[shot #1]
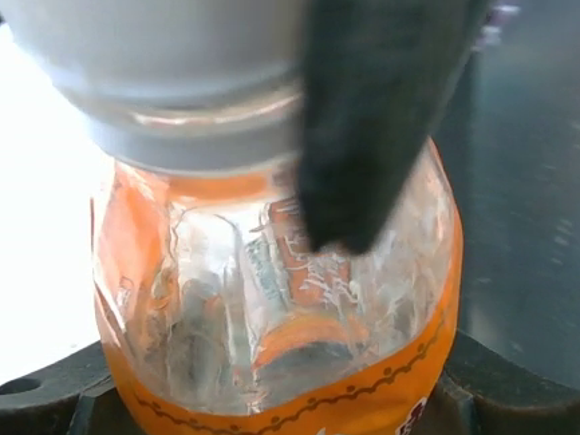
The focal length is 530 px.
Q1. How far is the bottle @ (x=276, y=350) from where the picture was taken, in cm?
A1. About 6.9 centimeters

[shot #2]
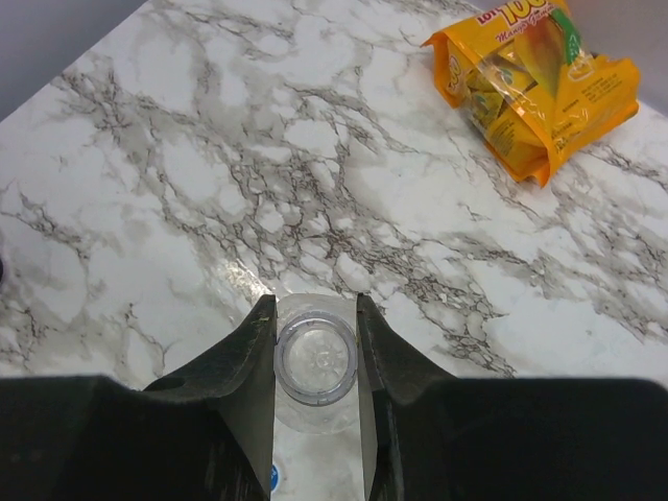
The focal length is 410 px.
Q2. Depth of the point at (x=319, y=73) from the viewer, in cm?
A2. About 43.7 centimeters

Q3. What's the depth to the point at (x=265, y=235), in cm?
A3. About 38.2 centimeters

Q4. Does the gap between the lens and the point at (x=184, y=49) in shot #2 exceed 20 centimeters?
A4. Yes

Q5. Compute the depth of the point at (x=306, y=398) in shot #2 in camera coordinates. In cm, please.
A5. About 14.1 centimeters

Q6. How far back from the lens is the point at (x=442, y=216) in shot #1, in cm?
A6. About 7.8 centimeters

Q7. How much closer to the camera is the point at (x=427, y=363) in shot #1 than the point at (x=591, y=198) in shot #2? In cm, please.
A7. 32.2 centimeters

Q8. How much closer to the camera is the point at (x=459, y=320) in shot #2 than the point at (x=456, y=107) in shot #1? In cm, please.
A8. 8.1 centimeters

